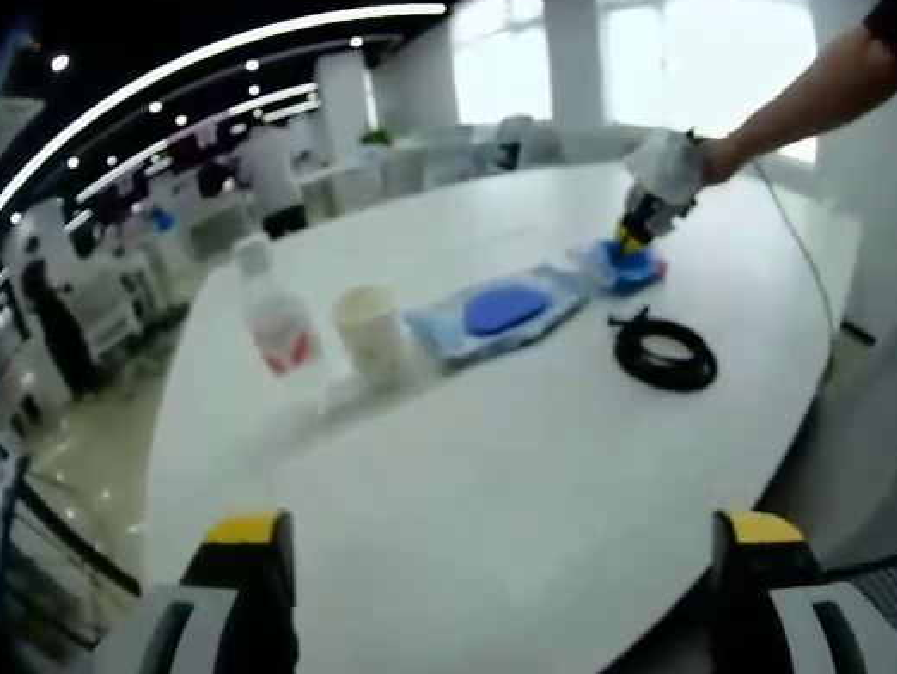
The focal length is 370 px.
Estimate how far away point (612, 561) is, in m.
0.201
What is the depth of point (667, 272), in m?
0.509
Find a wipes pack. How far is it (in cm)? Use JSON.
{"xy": [500, 310], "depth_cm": 42.4}
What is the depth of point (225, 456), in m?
0.284
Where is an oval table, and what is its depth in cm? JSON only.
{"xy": [500, 477], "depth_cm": 26.2}
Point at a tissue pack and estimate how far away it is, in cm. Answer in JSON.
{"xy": [628, 270], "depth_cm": 45.7}
